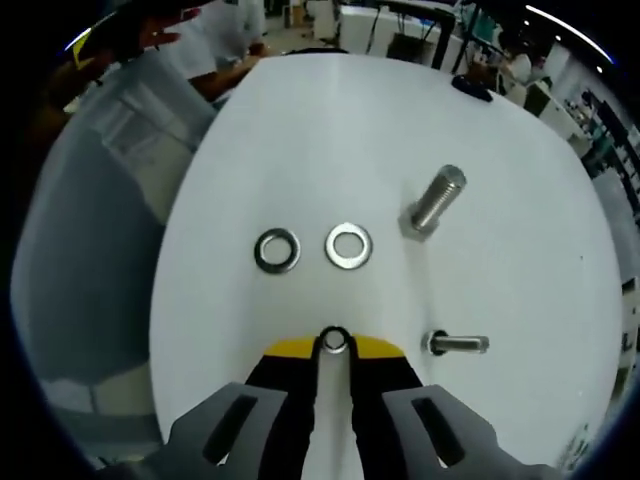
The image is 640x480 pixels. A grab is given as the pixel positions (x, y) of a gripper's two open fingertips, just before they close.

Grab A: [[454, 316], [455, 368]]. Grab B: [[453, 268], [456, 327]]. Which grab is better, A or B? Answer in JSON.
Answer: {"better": "A", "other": "finger_hits_object"}

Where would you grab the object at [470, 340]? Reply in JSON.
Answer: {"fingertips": [[450, 373], [457, 313]]}

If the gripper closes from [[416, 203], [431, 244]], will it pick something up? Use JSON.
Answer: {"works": false, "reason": "finger_hits_object"}

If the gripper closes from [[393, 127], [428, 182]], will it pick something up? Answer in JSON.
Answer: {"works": false, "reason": "misses"}

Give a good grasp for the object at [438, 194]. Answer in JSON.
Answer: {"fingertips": [[426, 172], [443, 237]]}

